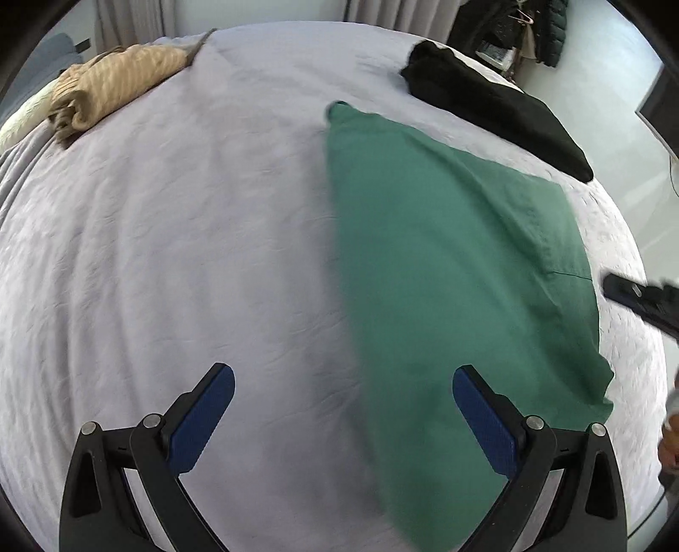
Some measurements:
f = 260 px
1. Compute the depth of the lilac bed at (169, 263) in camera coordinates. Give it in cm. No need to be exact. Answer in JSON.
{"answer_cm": 21}
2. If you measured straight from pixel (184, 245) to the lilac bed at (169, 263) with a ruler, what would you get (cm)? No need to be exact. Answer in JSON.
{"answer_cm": 2}
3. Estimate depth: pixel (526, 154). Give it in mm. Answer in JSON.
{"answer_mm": 351}
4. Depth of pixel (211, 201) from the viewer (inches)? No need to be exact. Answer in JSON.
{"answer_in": 9}
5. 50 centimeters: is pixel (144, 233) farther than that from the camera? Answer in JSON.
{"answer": false}
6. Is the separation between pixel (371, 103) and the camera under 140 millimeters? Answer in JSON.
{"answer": false}
